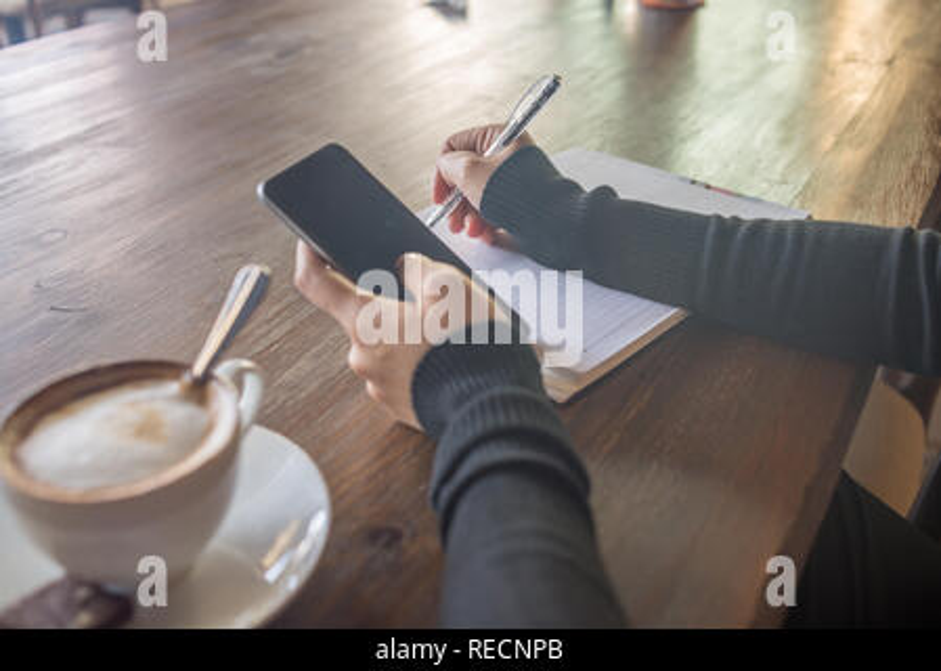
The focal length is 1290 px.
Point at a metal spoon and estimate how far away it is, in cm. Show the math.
Position in the image: (229, 319)
Endpoints: (191, 384), (263, 267)
Size in the image = sqrt((263 - 191)^2 + (384 - 267)^2) = 137 px
True size ≈ 6.5 cm
Depth = focal length * true size / size in the image = 1290 * 6.5 / 137 = 61.2 cm
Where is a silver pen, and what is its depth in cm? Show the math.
Position in the image: (508, 133)
Endpoints: (428, 227), (556, 76)
Size in the image = sqrt((556 - 428)^2 + (227 - 76)^2) = 198 px
True size ≈ 12.9 cm
Depth = focal length * true size / size in the image = 1290 * 12.9 / 198 = 84.0 cm
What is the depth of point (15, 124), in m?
1.056
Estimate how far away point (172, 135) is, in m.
1.030
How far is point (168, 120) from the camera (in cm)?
106.2
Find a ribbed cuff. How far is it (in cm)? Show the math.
Position in the image: (489, 420)
Endpoints: (424, 357), (583, 500)
Size in the image = sqrt((583 - 424)^2 + (500 - 357)^2) = 214 px
True size ≈ 9.9 cm
Depth = focal length * true size / size in the image = 1290 * 9.9 / 214 = 59.7 cm
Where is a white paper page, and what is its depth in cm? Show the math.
Position in the image: (600, 300)
Endpoints: (499, 296), (805, 212)
Size in the image = sqrt((805 - 499)^2 + (296 - 212)^2) = 317 px
True size ≈ 20.0 cm
Depth = focal length * true size / size in the image = 1290 * 20.0 / 317 = 81.4 cm
